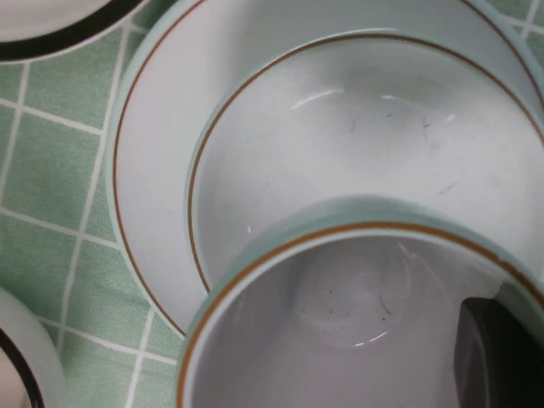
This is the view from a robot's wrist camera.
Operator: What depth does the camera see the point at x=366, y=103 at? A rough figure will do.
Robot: 8 inches
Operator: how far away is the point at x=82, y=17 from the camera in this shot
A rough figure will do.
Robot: 8 inches
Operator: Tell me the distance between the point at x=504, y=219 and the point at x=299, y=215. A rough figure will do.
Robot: 3 inches
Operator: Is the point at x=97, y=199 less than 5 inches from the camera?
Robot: no
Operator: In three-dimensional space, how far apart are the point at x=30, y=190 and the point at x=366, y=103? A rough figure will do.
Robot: 6 inches
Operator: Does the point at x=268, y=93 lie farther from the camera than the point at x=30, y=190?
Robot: no
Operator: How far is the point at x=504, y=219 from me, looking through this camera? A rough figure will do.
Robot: 8 inches
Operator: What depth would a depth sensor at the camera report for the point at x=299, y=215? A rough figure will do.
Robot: 8 inches
